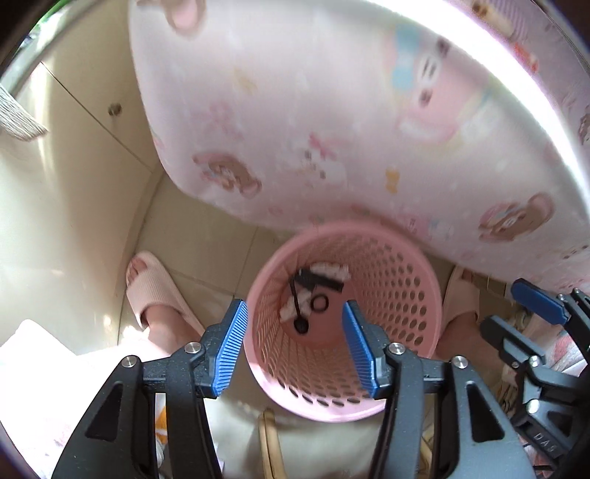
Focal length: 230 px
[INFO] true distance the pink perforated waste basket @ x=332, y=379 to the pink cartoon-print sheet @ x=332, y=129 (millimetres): 328
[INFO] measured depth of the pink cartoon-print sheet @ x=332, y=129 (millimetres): 117
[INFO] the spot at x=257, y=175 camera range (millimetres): 224
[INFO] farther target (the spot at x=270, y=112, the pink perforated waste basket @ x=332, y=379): pink perforated waste basket @ x=332, y=379
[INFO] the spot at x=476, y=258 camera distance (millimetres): 199
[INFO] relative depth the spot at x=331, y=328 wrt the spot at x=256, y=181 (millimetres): 197
